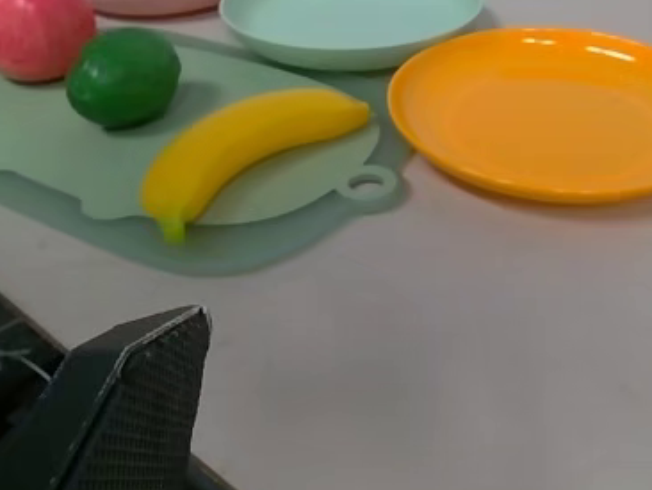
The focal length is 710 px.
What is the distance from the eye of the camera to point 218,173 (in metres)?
0.37

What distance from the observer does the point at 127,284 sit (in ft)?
1.12

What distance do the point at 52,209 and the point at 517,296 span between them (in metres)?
0.25

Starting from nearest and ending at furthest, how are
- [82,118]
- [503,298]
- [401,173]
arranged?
[503,298]
[401,173]
[82,118]

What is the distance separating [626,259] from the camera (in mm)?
323

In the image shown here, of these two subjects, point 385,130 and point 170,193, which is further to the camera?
point 385,130

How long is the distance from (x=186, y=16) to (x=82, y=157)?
21.1 cm

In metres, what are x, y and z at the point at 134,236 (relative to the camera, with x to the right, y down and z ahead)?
(-0.097, -0.004, 0.366)

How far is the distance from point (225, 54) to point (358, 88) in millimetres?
117

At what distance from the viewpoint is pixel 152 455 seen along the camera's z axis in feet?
0.26

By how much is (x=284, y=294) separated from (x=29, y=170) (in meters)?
0.19

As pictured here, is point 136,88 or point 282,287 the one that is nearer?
point 282,287

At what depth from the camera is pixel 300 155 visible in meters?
0.41

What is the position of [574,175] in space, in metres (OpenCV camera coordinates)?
(0.132, -0.037, 0.366)

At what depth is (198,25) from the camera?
22.53 inches

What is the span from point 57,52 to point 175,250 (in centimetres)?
19.7

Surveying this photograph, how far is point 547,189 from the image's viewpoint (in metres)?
0.34

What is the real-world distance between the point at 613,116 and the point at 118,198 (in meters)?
0.29

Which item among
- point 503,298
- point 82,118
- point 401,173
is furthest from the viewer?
point 82,118

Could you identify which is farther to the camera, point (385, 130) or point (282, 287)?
point (385, 130)

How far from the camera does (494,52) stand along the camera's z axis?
46.9 centimetres

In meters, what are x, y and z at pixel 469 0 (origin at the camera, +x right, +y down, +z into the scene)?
(0.109, -0.184, 0.532)

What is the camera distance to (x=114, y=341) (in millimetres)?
81
